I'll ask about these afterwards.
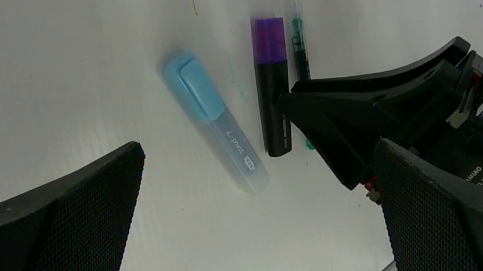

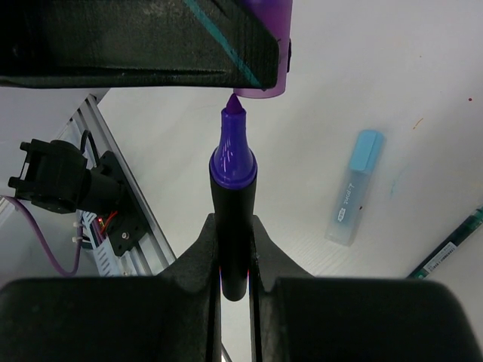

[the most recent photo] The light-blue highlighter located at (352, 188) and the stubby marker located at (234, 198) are 214 mm apart.
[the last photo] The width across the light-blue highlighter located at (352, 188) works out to 23 mm.
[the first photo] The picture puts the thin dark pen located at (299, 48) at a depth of 321 mm.
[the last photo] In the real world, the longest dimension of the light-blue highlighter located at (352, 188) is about 116 mm.
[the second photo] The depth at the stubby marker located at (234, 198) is 102 mm.
